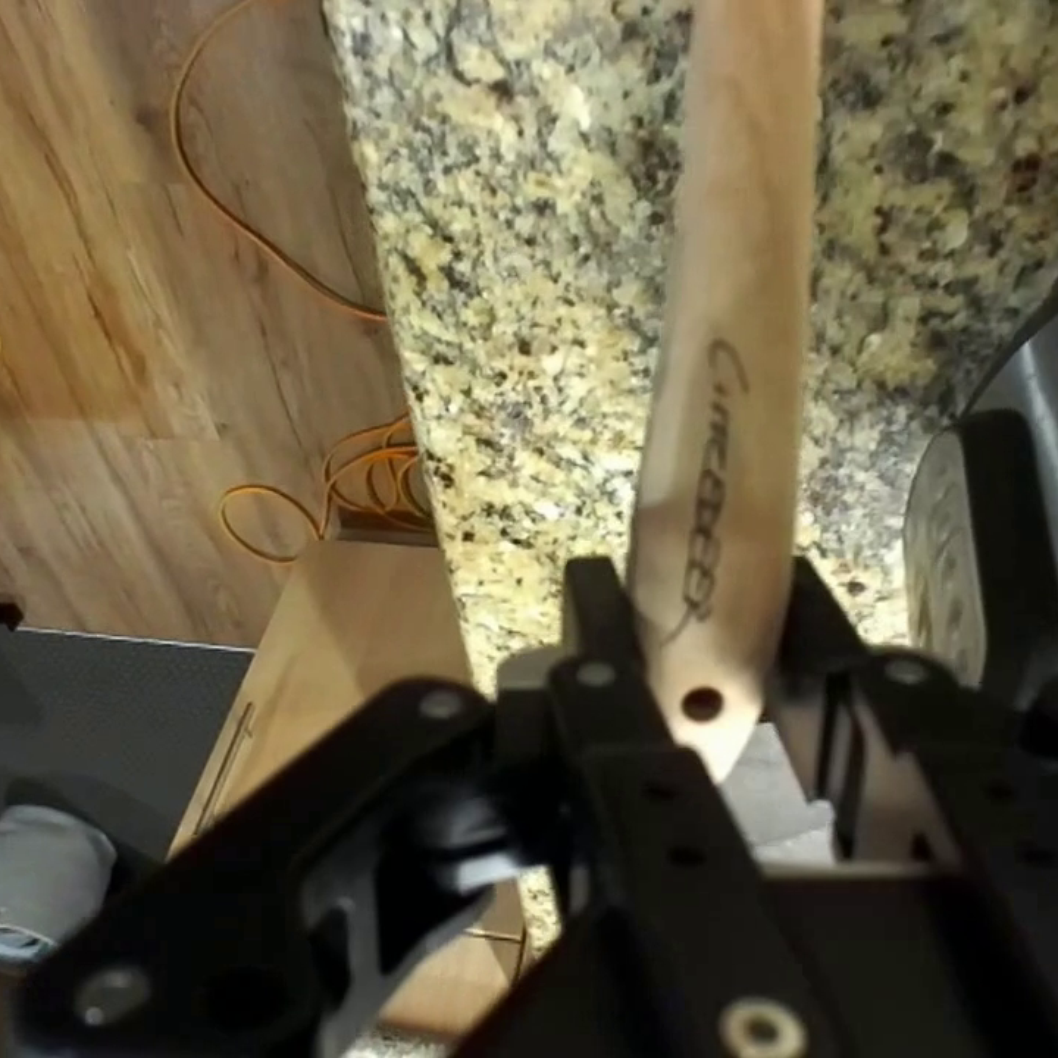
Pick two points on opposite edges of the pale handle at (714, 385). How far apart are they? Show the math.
Actual size ≈ 2.0 cm
Endpoints: (657, 380), (803, 393)
Apparent size = √((803 - 657)² + (393 - 380)²) = 147 px
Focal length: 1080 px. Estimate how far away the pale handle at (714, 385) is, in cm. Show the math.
Distance = focal length × actual size / apparent size = 1080 × 2.0 / 147 = 14.7 cm
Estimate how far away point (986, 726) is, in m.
0.120
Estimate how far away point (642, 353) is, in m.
0.406
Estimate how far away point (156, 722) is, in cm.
254.5
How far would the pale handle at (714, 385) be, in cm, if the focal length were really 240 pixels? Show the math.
Distance = focal length × actual size / apparent size = 240 × 2.0 / 147 = 3.3 cm
